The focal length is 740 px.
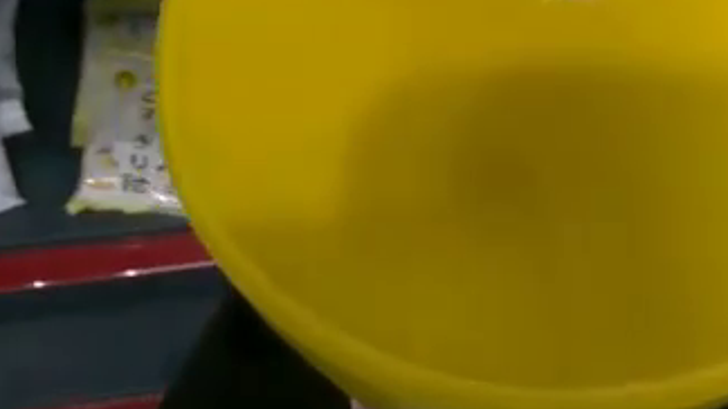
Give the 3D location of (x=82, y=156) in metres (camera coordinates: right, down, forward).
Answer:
(-0.271, -0.047, 0.753)

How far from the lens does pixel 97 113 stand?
0.750 meters

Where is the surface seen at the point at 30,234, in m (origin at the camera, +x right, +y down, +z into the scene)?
(-0.303, 0.027, 0.720)

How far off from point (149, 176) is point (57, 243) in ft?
0.330

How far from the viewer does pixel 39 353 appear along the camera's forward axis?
3.457 ft

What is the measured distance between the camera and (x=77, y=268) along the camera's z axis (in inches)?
29.04

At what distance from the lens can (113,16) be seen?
0.811 metres

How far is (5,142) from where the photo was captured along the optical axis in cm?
75.5

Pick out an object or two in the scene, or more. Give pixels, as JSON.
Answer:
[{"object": "yellow lid", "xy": [549, 93]}]

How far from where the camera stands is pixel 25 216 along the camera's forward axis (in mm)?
726

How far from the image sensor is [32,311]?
3.521ft

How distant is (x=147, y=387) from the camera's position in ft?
3.432
